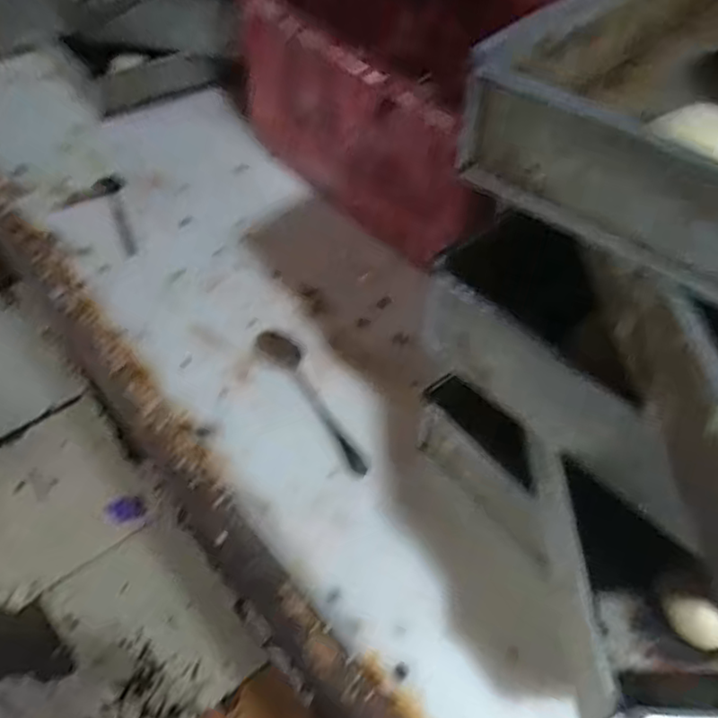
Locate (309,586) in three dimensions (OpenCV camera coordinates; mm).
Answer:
(-35, 162, 493)

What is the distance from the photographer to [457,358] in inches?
16.76

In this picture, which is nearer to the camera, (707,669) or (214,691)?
(707,669)

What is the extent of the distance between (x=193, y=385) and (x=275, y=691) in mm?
869

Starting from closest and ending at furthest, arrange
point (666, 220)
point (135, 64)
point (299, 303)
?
point (666, 220)
point (299, 303)
point (135, 64)

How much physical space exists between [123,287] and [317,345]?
0.661ft

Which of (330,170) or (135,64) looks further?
(135,64)

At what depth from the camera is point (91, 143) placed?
0.863 meters

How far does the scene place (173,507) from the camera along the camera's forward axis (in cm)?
148.1

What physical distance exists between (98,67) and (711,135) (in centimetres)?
74.7

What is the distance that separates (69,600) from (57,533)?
0.156 metres

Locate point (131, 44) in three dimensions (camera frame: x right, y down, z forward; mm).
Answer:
(-275, -381, 838)

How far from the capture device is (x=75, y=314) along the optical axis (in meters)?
0.672

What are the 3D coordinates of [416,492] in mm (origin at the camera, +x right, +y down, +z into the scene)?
(47, 108, 559)

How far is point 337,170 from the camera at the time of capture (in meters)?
0.744

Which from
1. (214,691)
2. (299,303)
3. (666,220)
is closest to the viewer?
(666,220)

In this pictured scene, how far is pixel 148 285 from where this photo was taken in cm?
67.2

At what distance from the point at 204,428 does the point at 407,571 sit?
20.1 cm

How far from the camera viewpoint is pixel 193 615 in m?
1.343

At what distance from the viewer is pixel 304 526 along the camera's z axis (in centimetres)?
52.1

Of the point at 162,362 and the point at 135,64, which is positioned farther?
the point at 135,64

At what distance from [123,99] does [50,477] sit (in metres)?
0.958

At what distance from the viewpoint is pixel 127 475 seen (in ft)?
5.040
